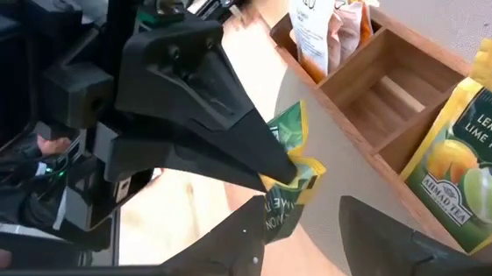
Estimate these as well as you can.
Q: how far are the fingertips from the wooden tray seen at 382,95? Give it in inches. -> 6.4 in
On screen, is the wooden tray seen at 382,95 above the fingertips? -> yes
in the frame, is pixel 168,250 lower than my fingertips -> yes
